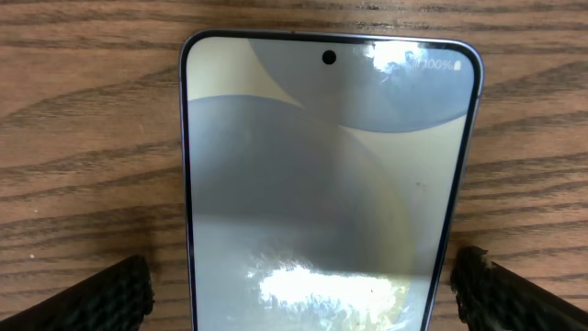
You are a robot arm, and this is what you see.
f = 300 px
Question: Give the 3D distance separating the spot at pixel [566, 290] and the spot at pixel [547, 68].
Answer: About 7.3 centimetres

Question: What depth does the camera see the spot at pixel [291, 19] at?
Answer: About 7.8 centimetres

Question: Okay, the spot at pixel [199, 38] versus the spot at pixel [250, 313]: which one's closer to the camera?
Answer: The spot at pixel [199, 38]

Question: What's the depth of the spot at pixel [109, 276] in this frame?
Answer: About 8.0 centimetres

